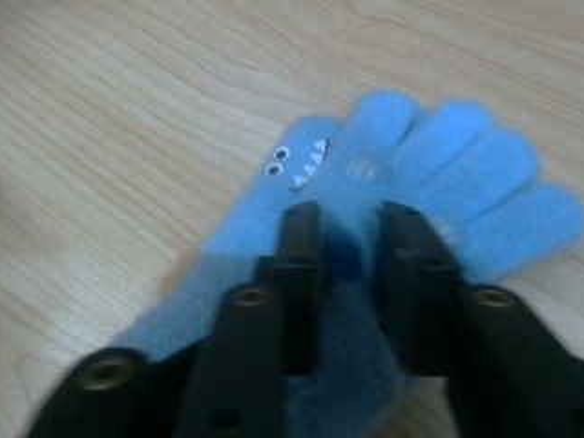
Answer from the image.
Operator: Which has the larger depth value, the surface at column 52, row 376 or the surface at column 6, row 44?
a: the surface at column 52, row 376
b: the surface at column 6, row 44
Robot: b
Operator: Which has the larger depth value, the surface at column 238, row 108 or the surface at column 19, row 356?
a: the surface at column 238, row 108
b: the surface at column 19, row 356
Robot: a
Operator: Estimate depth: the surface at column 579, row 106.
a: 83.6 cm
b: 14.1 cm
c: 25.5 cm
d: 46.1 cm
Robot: b
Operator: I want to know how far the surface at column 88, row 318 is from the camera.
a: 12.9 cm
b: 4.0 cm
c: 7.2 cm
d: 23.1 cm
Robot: a
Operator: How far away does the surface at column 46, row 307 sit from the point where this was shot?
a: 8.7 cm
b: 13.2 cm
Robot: b
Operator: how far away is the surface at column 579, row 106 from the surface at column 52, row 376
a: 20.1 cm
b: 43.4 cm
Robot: a
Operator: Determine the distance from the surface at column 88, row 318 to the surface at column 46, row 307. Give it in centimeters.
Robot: 1.5 cm
